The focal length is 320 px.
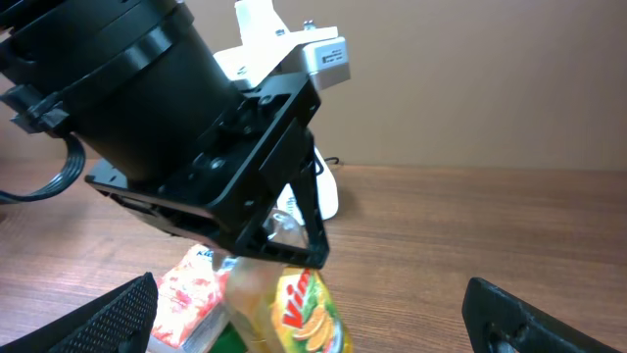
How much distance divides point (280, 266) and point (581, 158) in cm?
61.4

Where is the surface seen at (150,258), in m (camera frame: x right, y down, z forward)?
(-0.210, 0.108, 0.416)

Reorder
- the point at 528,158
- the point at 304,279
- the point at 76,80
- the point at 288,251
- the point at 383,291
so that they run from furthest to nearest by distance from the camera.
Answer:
the point at 528,158, the point at 383,291, the point at 304,279, the point at 288,251, the point at 76,80

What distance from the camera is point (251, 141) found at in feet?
0.352

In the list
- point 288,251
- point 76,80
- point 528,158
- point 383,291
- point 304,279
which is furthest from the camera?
point 528,158

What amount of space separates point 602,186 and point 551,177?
0.218 feet

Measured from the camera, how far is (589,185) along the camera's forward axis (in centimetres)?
50.2

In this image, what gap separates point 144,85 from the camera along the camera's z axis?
0.307 ft

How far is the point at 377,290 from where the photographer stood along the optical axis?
0.339 meters

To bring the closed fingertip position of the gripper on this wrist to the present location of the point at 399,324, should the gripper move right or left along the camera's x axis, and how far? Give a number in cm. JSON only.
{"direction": "right", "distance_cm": 8.5}

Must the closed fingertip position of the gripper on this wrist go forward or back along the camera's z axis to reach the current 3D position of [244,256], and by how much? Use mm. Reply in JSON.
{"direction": "forward", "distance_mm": 21}

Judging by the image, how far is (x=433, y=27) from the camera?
50.2 centimetres

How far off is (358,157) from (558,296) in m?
0.386

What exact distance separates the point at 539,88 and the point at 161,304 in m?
0.598

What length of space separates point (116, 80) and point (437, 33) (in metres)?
0.528

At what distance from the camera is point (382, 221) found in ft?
1.498

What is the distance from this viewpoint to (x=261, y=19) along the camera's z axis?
0.172 m

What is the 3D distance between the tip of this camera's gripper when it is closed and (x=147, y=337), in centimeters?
4.8

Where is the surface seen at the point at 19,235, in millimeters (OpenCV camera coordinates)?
(-449, 92, 486)

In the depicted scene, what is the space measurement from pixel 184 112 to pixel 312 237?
0.099 m

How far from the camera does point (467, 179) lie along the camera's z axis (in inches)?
21.57

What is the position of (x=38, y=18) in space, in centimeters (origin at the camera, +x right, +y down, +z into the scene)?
(-6.7, -3.9, 7.7)

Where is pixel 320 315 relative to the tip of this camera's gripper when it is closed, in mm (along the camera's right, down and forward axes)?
(7, 49, 95)

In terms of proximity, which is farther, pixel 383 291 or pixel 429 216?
pixel 429 216

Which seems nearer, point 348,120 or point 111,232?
point 111,232

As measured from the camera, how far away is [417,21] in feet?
1.645

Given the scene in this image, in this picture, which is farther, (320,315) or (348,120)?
(348,120)
